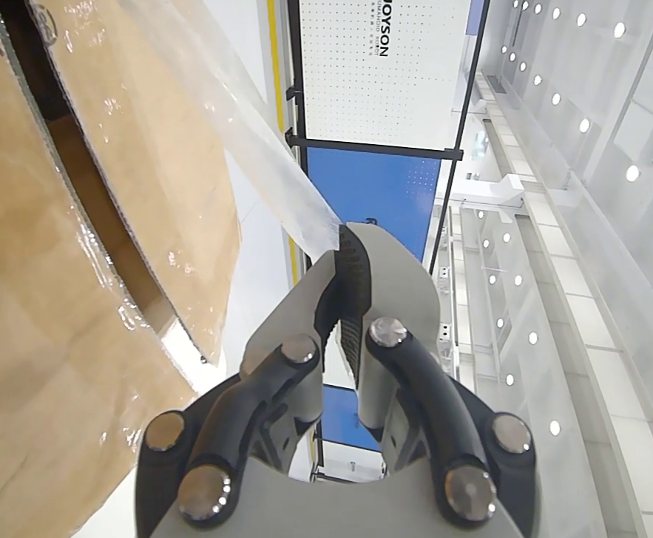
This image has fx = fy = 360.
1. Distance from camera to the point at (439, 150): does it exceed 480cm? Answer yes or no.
no
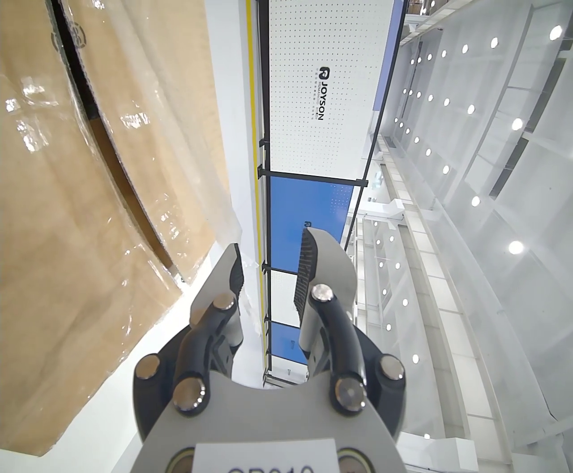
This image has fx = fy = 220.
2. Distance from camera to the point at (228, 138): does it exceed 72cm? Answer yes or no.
yes
